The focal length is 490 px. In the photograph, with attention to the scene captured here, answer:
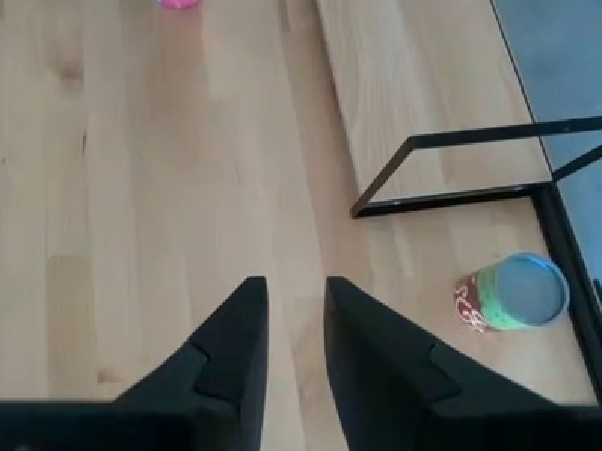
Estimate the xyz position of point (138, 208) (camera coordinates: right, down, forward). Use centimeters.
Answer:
(-17.3, -1.8, 50.3)

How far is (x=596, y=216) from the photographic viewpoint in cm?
156.6

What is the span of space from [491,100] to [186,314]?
0.394 meters

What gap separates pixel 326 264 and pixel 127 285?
20.5 cm

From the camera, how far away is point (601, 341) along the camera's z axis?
52.6 centimetres

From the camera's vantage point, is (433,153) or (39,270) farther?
(433,153)

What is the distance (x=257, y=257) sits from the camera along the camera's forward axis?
1.666ft

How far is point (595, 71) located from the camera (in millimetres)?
1726

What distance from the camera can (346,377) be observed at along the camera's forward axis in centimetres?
8.7

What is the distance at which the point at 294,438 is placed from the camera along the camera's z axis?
0.465 metres

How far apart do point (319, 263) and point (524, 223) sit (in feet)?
0.757

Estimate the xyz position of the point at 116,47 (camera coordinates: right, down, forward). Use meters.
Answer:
(-0.219, -0.212, 0.553)

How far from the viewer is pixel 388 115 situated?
527 millimetres

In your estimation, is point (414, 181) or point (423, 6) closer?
point (414, 181)

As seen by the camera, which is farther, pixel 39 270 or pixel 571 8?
pixel 571 8

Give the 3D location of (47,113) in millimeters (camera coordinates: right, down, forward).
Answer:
(-285, -126, 516)

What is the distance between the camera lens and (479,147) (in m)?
0.528

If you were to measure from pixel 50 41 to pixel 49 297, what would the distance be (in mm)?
305

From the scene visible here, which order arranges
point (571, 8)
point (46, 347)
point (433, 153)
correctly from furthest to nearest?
point (571, 8)
point (433, 153)
point (46, 347)

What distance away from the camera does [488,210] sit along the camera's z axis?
1.840 feet

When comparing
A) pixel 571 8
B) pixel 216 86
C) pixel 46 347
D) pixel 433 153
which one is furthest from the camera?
pixel 571 8

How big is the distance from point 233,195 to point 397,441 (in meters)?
0.468

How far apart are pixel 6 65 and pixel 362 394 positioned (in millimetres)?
607
